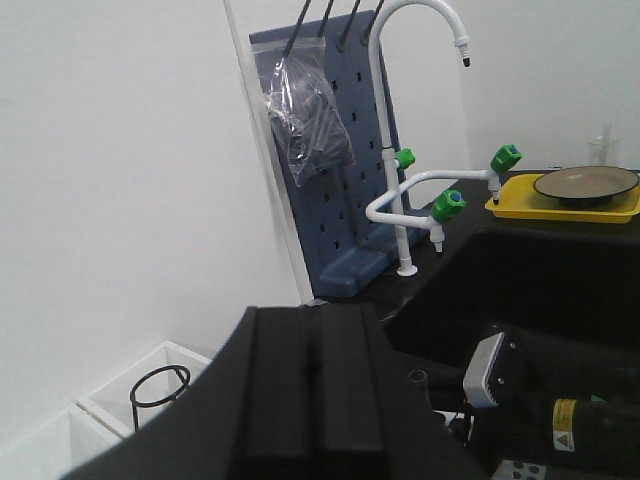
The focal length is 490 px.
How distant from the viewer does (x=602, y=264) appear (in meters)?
1.011

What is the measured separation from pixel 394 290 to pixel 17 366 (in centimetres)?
66.5

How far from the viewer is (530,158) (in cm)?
145.5

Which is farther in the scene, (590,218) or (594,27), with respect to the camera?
(594,27)

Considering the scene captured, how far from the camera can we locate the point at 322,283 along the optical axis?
102.3 cm

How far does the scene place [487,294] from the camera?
1193 millimetres

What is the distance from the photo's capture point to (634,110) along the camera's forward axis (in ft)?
4.040

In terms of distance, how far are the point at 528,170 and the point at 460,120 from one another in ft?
0.828

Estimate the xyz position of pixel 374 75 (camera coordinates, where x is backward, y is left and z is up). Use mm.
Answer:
(-916, -124, 265)

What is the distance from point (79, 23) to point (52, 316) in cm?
40.0

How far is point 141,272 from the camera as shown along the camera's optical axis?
765mm

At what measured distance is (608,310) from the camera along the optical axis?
40.64 inches

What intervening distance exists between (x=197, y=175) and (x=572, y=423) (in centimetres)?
63.7

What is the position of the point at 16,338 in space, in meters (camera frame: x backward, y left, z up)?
(-0.639, 0.377, -0.157)

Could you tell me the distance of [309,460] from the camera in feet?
0.233

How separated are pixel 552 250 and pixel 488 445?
0.753m

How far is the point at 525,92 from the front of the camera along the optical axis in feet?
4.544

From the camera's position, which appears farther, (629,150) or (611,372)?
(629,150)

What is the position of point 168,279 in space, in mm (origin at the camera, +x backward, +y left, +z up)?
(-802, 227, -101)

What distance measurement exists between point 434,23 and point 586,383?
97.5 centimetres

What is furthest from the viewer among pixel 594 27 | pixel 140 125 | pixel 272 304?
pixel 594 27

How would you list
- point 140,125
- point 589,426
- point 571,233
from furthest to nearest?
point 571,233 → point 140,125 → point 589,426

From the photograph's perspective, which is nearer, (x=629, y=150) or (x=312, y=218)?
(x=312, y=218)
